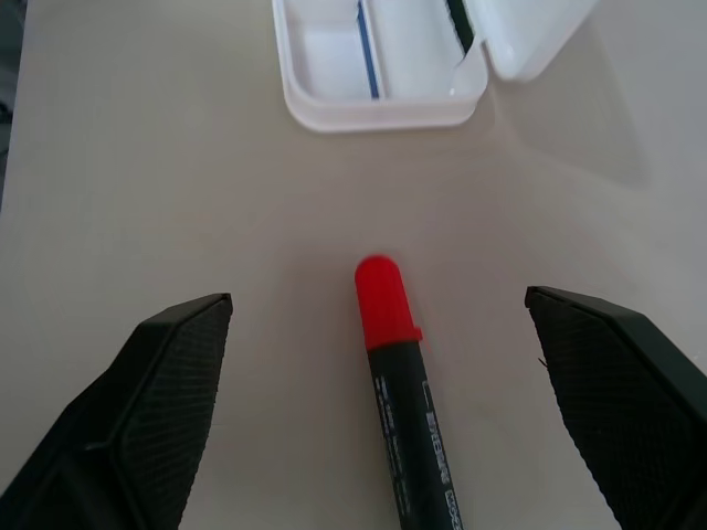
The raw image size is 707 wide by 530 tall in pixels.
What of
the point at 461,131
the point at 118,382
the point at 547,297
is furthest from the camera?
the point at 461,131

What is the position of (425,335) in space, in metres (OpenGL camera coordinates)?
(0.029, -0.026, -0.160)

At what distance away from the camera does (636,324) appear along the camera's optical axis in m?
0.07

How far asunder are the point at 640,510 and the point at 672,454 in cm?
1.3

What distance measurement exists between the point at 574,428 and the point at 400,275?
93mm

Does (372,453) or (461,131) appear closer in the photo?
(372,453)

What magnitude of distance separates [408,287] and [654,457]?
0.359 ft

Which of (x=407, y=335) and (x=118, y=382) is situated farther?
(x=407, y=335)

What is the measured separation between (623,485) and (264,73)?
0.19 metres

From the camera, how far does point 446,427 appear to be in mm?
149

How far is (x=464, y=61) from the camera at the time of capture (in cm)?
19.7

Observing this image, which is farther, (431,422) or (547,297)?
(431,422)

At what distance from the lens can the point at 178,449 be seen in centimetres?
7.0

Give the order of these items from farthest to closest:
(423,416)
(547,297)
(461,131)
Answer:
(461,131) → (423,416) → (547,297)

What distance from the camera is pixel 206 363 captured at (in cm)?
8.4

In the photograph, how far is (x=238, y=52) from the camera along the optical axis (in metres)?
0.20

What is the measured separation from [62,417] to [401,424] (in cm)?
10.1

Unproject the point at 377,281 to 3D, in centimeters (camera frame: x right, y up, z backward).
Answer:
(1.1, -0.6, -15.5)

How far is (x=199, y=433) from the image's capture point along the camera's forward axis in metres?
0.08

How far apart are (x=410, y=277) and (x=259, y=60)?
0.395ft

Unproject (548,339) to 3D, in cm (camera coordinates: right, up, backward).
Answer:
(4.2, -1.6, -9.1)

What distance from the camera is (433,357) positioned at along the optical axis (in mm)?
157

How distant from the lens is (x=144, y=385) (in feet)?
0.20
